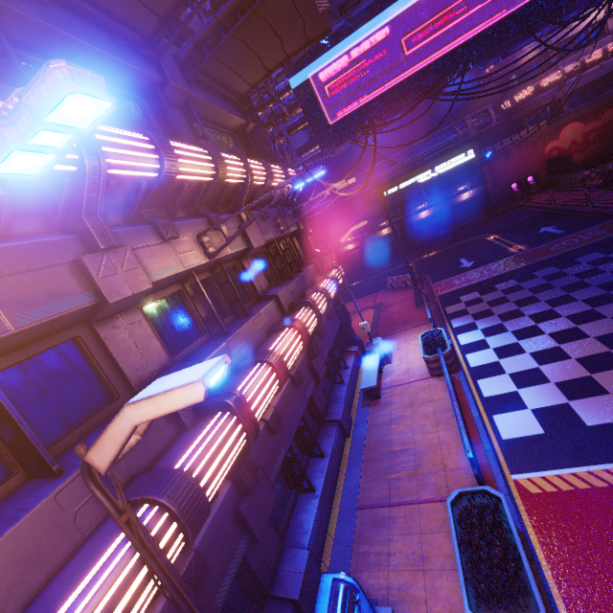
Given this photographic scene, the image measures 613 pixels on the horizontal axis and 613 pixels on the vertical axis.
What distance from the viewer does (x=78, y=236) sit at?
14.6ft

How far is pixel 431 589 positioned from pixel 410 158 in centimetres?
3858

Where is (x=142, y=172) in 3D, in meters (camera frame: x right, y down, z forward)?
(-2.76, -2.24, 5.14)

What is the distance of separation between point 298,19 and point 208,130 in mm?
4389

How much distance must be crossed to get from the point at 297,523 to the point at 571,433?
22.4 ft

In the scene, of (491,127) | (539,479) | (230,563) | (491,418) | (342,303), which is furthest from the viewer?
(491,127)

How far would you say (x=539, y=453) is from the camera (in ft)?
23.5

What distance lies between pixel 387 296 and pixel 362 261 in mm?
20697

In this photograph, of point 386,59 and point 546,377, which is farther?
point 386,59

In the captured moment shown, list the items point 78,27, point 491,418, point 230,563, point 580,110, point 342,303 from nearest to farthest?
1. point 230,563
2. point 78,27
3. point 491,418
4. point 342,303
5. point 580,110

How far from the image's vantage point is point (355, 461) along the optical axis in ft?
30.2

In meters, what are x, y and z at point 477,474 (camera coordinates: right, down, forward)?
(3.43, 3.37, 6.14)

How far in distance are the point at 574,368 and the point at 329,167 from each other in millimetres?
48347

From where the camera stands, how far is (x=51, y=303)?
3867 mm

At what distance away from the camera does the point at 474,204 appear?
3725cm

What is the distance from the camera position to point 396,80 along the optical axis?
15.9 m

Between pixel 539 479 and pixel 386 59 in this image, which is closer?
pixel 539 479

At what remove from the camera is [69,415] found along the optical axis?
4.24m

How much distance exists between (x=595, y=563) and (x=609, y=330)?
25.0 ft

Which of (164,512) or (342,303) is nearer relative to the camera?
(164,512)

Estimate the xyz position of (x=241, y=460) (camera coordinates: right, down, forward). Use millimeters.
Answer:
(-1088, 2588, 5160)

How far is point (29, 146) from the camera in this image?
1449 mm

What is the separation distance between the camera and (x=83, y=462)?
258 centimetres
